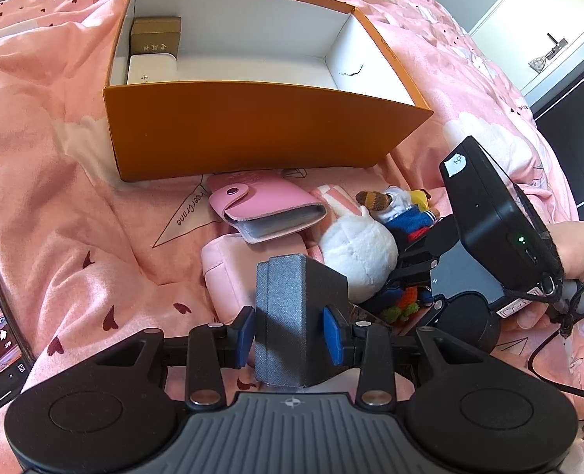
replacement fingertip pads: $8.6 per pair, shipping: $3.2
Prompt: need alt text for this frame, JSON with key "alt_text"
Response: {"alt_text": "Wrist camera view of a black gripper over a pink printed bedspread with pouches, soft toys and an open box"}

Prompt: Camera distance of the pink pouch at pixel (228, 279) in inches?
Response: Close to 7.8 inches.

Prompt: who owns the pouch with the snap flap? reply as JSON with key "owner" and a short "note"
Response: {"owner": null, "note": "can't tell ownership from a photo"}

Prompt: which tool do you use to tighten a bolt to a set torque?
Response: a torque wrench

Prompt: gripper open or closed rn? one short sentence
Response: The gripper is open, with its fingertips apart.

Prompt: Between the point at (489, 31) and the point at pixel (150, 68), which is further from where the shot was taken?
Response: The point at (489, 31) is deeper.

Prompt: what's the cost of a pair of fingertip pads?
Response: $8.6 per pair

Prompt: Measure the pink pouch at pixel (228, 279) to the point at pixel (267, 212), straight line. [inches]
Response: 2.3 inches or so.

